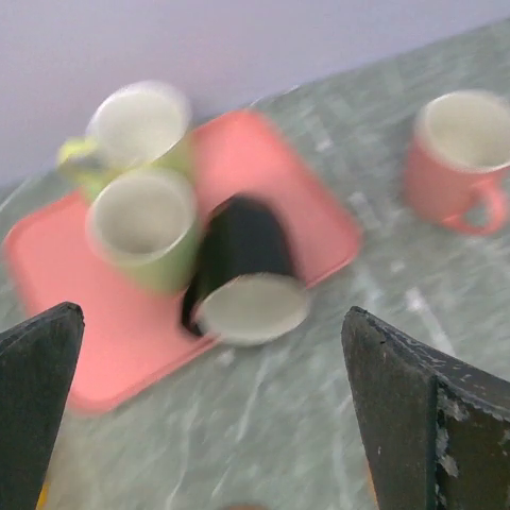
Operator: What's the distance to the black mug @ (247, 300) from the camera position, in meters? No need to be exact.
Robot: ~0.38 m
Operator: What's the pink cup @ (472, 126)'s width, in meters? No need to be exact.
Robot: ~0.07 m
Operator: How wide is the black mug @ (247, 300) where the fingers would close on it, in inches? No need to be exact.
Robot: ~4 in
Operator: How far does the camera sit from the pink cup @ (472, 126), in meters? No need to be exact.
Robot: ~0.40 m
